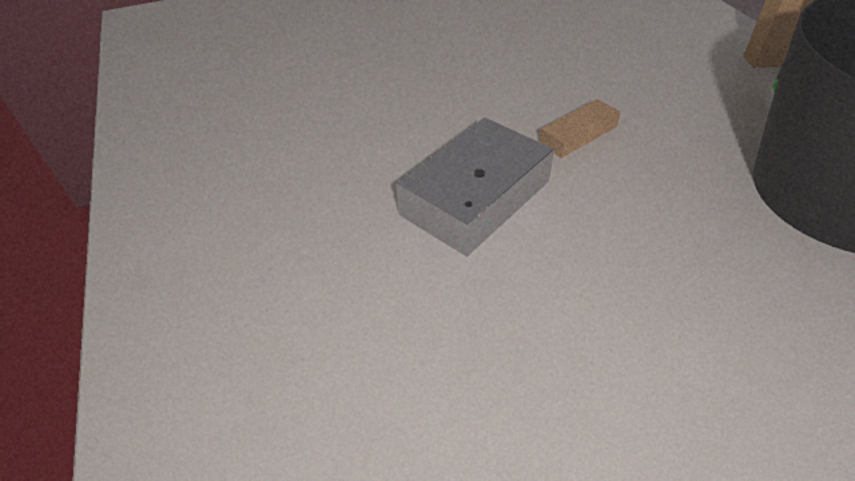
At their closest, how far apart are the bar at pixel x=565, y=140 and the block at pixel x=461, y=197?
about 3.0 cm
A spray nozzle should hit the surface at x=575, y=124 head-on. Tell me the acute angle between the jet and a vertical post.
about 0°
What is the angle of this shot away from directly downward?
about 43°
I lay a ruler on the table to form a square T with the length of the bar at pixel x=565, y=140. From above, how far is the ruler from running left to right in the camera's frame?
about 55°
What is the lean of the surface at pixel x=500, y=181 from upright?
about 90°
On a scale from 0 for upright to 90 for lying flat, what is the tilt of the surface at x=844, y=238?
about 9°
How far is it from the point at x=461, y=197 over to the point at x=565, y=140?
about 12.0 cm
